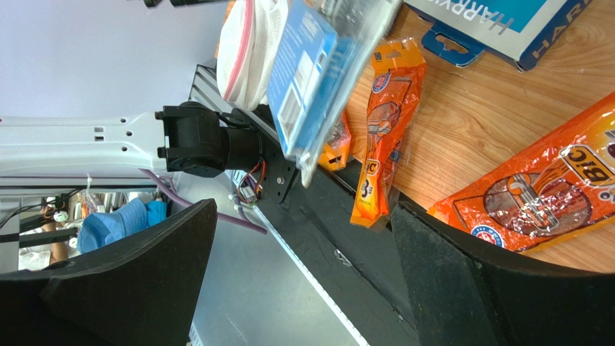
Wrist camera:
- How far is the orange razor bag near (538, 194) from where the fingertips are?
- Roughly 16.9 centimetres.
